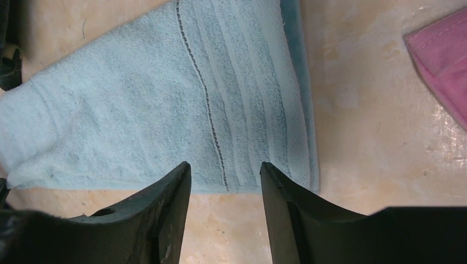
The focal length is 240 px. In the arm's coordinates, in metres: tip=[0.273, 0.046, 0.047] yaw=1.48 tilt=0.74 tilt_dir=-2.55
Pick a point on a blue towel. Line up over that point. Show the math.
Blue towel: pixel (137, 110)
Spot straight below the gripper: (249, 149)
Offset right in the picture ≈ -0.110 m
Offset up in the picture ≈ 0.018 m
Picture right, in the arm's axes = (cos(yaw), sin(yaw)) = (cos(1.48), sin(1.48)) = (0.091, 0.996)
Picture up, in the arm's axes = (-sin(yaw), cos(yaw)) = (-0.996, 0.091)
Move = offset right · picture right + offset up · picture up = -0.110 · (0.091, 0.996) + 0.018 · (-0.996, 0.091) = (-0.028, -0.108) m
Goal = tip + move = (0.273, 0.046) + (-0.028, -0.108) = (0.245, -0.062) m
Distance to move = √((-0.028)² + (-0.108)²) = 0.112 m
Lined up to begin with (within 0.02 m)? 0.112 ≥ 0.02, so no
